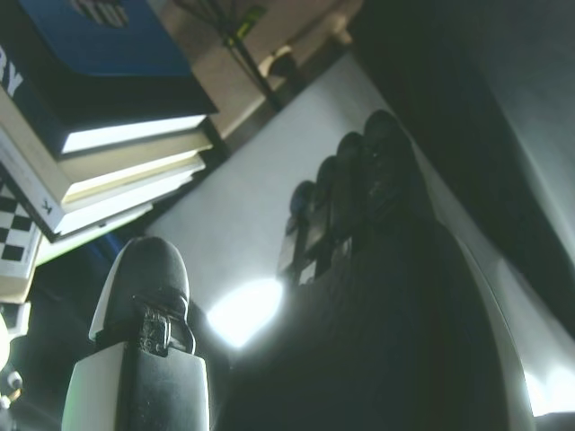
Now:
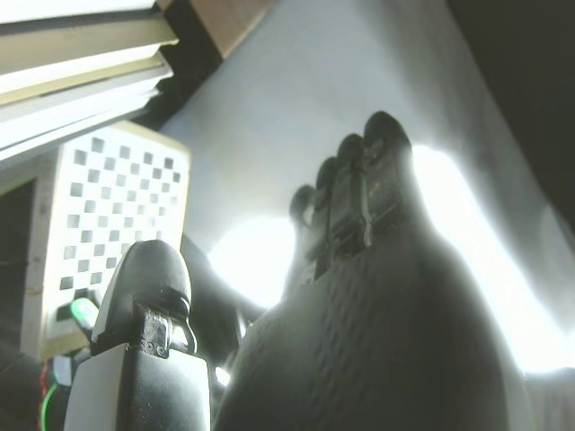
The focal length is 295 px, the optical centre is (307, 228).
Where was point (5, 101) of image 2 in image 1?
[104, 187]
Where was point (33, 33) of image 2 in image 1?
[129, 147]
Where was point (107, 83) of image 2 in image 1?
[163, 174]
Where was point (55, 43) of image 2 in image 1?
[141, 153]
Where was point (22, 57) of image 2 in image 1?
[124, 162]
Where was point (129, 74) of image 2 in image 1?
[177, 168]
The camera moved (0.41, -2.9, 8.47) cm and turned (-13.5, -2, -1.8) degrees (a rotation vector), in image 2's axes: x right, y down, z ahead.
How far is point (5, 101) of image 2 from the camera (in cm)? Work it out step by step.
Match in image 1: (104, 187)
Lens distortion: too large to triangulate
Depth ≈ 15.8 cm
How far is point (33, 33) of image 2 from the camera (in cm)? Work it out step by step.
Match in image 1: (129, 147)
Lens distortion: too large to triangulate
Depth ≈ 15.1 cm
